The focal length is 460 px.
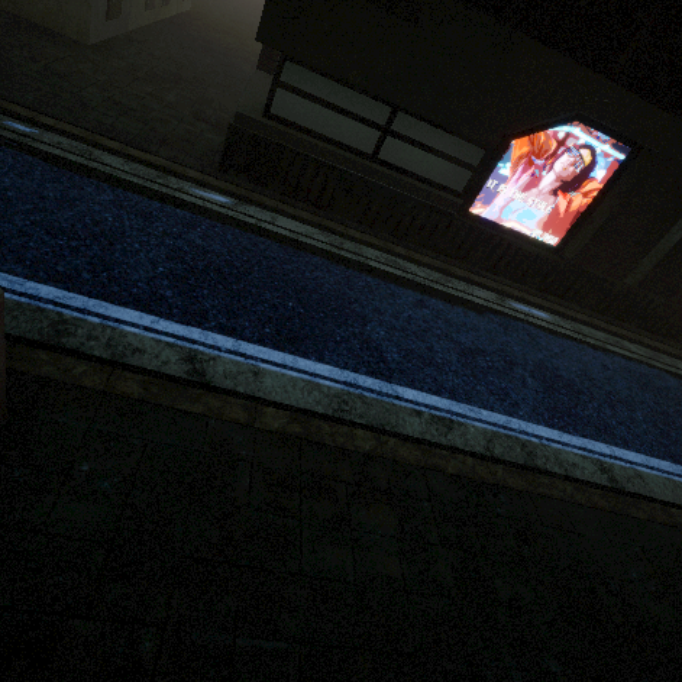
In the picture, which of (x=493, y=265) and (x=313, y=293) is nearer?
(x=313, y=293)

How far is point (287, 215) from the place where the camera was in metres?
7.71

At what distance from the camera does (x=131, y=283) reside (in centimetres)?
474

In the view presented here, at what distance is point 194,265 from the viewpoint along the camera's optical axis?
215 inches

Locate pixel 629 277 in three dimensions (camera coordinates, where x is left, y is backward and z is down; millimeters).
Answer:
(-5779, -9639, -1279)

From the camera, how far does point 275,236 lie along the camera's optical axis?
6.89 m

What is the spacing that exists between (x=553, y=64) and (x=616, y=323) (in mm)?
5495

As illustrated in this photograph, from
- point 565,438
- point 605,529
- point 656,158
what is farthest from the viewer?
point 656,158

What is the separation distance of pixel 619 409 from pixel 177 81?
1127 cm

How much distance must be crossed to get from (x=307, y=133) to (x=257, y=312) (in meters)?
4.03

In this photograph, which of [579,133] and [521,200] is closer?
[579,133]

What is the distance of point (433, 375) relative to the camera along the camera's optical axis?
19.0 ft

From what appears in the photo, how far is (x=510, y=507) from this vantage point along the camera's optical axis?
4.57 meters

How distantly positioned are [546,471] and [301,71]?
6689 millimetres

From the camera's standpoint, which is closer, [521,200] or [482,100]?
[482,100]

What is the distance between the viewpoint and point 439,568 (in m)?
3.70

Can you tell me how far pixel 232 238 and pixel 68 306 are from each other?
264cm

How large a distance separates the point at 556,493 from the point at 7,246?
6121mm

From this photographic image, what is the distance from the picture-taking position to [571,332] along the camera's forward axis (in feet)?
29.0

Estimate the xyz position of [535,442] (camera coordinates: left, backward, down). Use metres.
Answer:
(-2.29, -5.60, 1.20)

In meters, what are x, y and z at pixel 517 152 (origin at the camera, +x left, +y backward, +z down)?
(-2.95, -7.97, -3.16)

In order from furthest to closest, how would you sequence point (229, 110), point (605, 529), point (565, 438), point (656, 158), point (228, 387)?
point (229, 110), point (656, 158), point (565, 438), point (605, 529), point (228, 387)

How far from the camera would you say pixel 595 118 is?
25.3 feet
